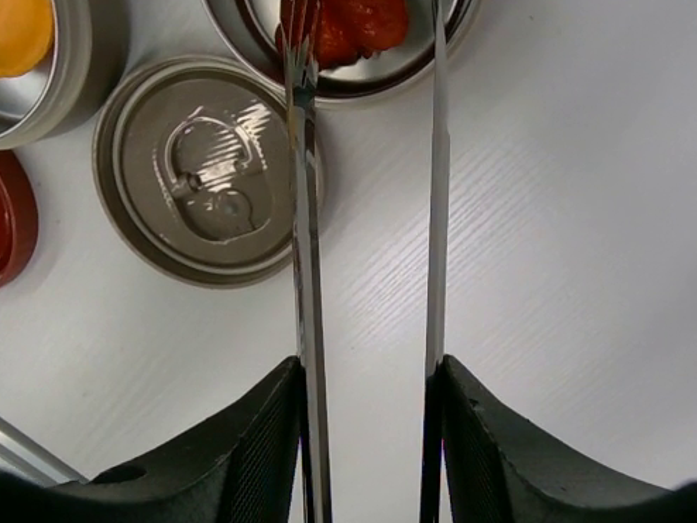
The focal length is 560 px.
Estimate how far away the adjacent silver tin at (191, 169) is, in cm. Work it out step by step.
True size ~ 11.3 cm
Edge pixels: (184, 58), (200, 284)
Size in the image = sqrt((200 - 184)**2 + (284 - 58)**2) = 227 px
Distance from the camera = focal length * true size / size in the image = 560 * 11.3 / 227 = 27.9 cm
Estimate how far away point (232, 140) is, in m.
0.277
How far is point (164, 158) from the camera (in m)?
0.281
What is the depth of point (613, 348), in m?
0.313
